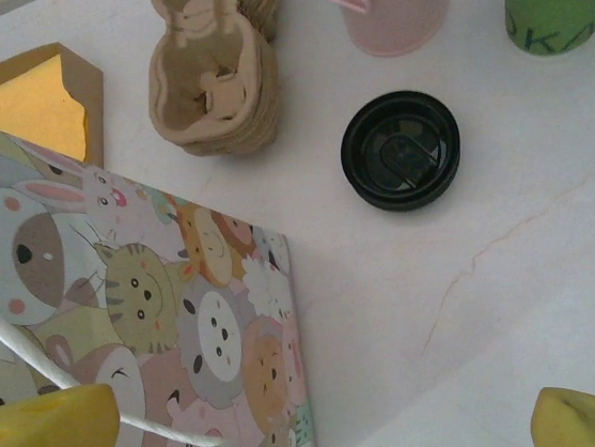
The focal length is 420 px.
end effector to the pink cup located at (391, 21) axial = 0.308 m
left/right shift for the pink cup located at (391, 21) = right: 0.052 m
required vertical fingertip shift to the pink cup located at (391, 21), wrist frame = up: 0.090 m
